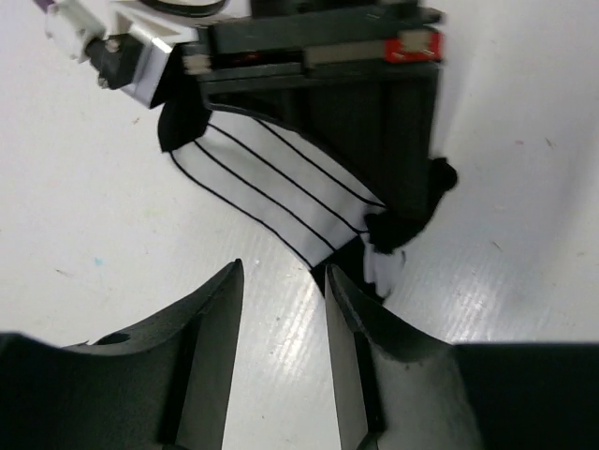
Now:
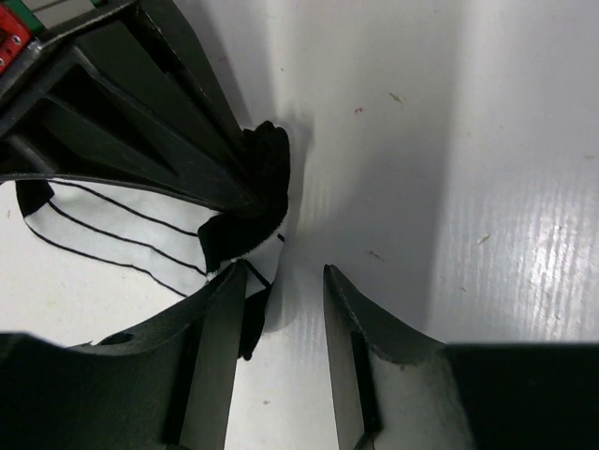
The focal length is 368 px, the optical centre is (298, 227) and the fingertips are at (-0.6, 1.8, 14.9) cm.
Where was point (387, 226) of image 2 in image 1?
[513, 228]
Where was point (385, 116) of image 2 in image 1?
[537, 153]
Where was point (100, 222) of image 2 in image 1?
[250, 176]
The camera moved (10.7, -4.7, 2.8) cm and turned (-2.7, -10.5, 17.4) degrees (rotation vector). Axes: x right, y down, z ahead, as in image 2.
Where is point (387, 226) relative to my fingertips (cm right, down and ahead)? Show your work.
Same point in image 1: (513, 228)
Lens distortion: small
With the camera's turn undone = (513, 228) rotated by (2.7, 10.5, -17.4) degrees = (602, 125)
Parallax in x = 602 - 387 = 215 px
Pixels from centre = 602 - 298 = 304 px
Depth = (focal length * move right - pixels from centre * move ahead) / parallax = (368 * 10.7 - 304 * 2.8) / 215 = (3937.6 - 851.2) / 215 = 3086.4 / 215 = 14.4 cm
Right of the camera = (x - centre x) * depth / focal length = (387 - 298) * 14.4 / 368 = 3.5 cm
Down from the camera = (y - centre y) * depth / focal length = (226 - 227) * 14.4 / 368 = 0.0 cm
From the fingertips = (right, down, depth) - fingertips = (3.5, 0.0, 14.4) - (-0.6, 1.8, 14.9) = (4.1, -1.8, -0.5) cm
If I closed now, would that point be between the fingertips? maybe
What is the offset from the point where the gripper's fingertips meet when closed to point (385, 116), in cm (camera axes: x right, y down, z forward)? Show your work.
Same point in image 1: (537, 153)
Lens distortion: small
With the camera's turn undone = (537, 153) rotated by (2.7, 10.5, -17.4) degrees = (607, 31)
Parallax in x = 607 - 385 = 222 px
Pixels from centre = 607 - 298 = 309 px
Depth = (focal length * move right - pixels from centre * move ahead) / parallax = (368 * 10.7 - 309 * 2.8) / 222 = (3937.6 - 865.2) / 222 = 3072.4 / 222 = 13.8 cm
Right of the camera = (x - centre x) * depth / focal length = (385 - 298) * 13.8 / 368 = 3.3 cm
Down from the camera = (y - centre y) * depth / focal length = (116 - 227) * 13.8 / 368 = -4.2 cm
From the fingertips = (right, down, depth) - fingertips = (3.3, -4.2, 13.8) - (-0.6, 1.8, 14.9) = (3.9, -6.0, -1.1) cm
If I closed now, would that point be between the fingertips? no
